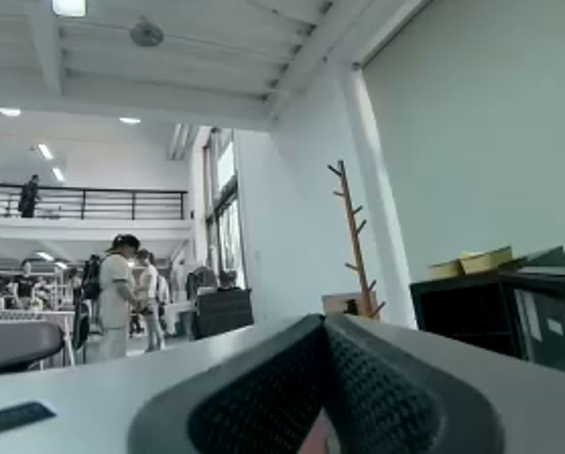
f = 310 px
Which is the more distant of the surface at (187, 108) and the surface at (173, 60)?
the surface at (187, 108)
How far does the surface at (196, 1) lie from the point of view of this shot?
around 1.65 meters
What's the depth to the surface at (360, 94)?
around 1.94 meters
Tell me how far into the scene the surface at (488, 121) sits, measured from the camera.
around 1.17 meters
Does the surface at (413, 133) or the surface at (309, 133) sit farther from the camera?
the surface at (309, 133)
